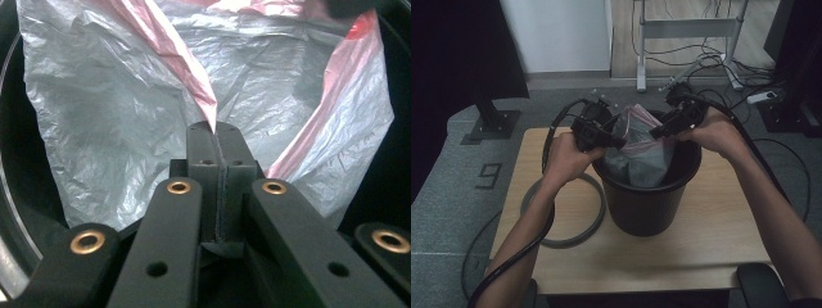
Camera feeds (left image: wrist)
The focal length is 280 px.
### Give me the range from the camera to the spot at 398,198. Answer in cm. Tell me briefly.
17.0 cm or so.

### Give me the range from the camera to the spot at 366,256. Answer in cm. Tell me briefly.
6.2 cm or so.

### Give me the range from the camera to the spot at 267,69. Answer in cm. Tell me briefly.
18.6 cm or so.

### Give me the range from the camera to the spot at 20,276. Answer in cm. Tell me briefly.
8.4 cm or so.

